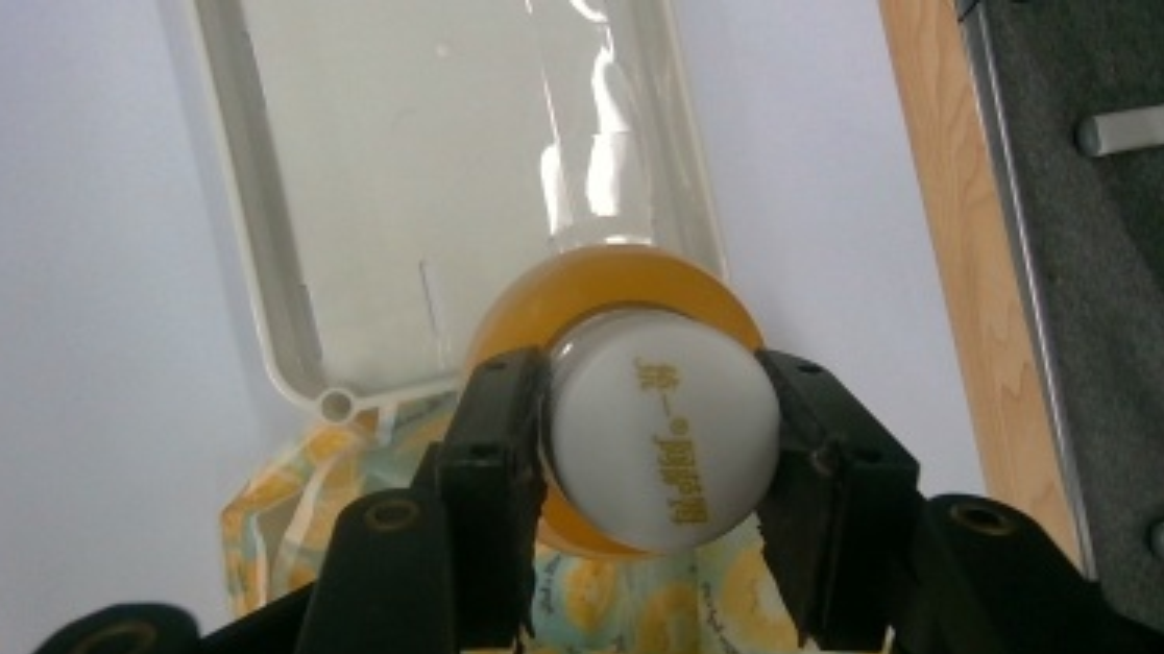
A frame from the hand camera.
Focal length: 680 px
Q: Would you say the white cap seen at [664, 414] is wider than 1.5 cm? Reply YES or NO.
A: YES
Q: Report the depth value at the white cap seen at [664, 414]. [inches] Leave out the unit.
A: 3.5
